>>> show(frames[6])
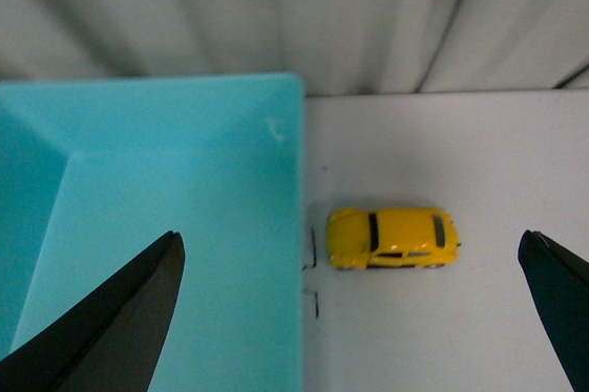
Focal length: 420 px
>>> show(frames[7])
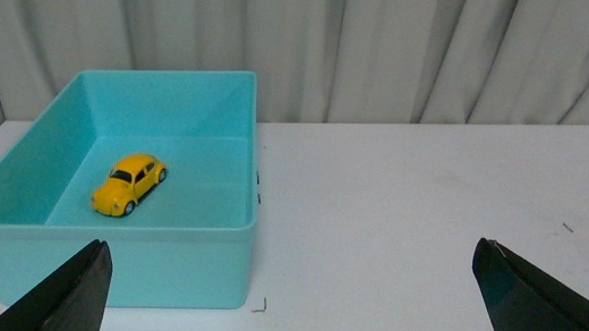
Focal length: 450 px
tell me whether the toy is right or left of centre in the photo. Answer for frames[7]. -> left
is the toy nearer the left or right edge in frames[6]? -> right
